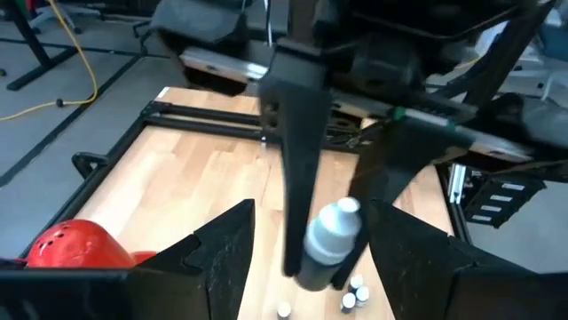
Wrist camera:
Input: How much more remote from the camera is the point at (101, 200) than the point at (236, 225)?
Output: roughly 19.0 inches
Input: How far into the scene is the point at (122, 228), counting from the camera?
Output: roughly 20.5 inches
Input: Need depth of the point at (315, 148) from the camera.
Output: roughly 4.8 inches
Input: Is the gap between the camera and the point at (46, 196) smaller than 30 inches?
Output: no
Input: Camera distance of the point at (325, 47)?
Output: roughly 4.9 inches
